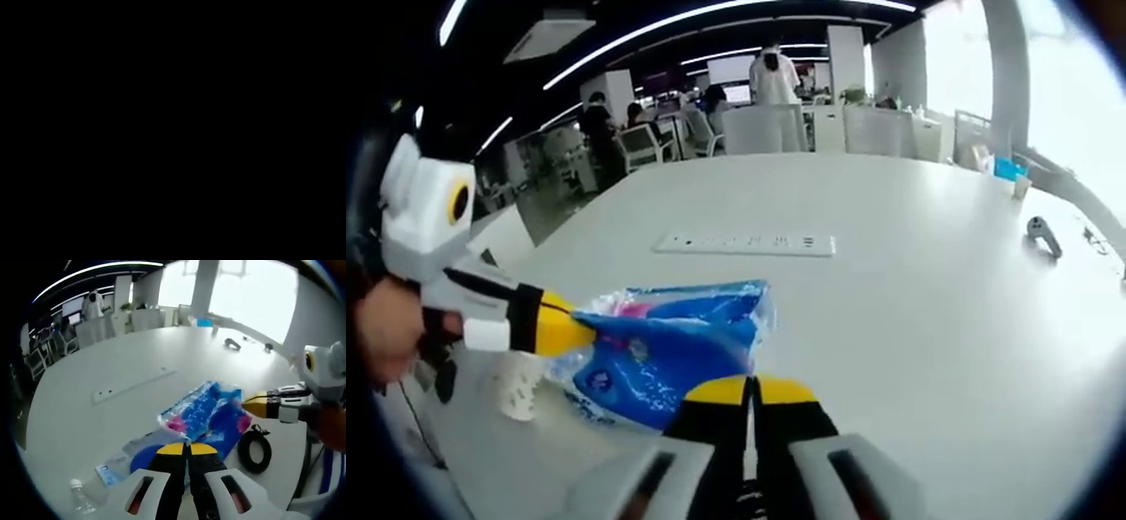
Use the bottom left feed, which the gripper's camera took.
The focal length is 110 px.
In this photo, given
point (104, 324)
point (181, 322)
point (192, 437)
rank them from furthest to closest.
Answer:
point (181, 322), point (104, 324), point (192, 437)

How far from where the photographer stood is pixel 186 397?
180mm

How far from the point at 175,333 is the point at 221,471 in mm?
860

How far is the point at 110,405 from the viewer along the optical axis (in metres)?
0.259

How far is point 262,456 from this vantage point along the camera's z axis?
20.3cm

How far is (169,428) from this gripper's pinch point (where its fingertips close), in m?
0.022

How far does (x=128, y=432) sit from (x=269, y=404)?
0.872 feet

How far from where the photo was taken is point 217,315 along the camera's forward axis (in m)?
1.980

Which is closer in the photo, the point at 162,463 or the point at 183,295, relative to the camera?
the point at 162,463

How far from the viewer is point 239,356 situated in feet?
2.039

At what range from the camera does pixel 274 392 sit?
148 millimetres

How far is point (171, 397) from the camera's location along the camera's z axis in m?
0.310

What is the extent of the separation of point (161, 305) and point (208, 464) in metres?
4.327

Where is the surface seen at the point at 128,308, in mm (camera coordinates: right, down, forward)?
(-1499, -2268, 2188)

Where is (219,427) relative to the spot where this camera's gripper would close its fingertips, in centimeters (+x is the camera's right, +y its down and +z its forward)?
(5.0, -0.4, 2.2)

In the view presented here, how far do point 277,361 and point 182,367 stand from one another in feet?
3.305

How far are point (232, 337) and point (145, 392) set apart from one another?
1.050 meters

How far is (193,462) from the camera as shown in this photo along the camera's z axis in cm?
7.2

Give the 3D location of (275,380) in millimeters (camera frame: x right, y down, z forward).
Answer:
(525, -76, 505)

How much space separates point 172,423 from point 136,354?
0.433 meters

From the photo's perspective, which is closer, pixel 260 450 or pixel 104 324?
pixel 260 450

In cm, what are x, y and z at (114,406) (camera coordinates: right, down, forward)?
(-18.2, 3.6, 25.8)

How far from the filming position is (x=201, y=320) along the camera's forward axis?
1423 mm

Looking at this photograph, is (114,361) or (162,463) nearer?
(162,463)

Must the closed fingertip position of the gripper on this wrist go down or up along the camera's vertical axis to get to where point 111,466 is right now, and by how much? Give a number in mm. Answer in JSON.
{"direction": "down", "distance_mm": 83}

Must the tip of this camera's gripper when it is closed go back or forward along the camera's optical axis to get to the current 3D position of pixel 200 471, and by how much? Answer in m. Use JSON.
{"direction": "back", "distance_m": 0.062}

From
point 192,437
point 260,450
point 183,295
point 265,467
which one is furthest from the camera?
point 183,295
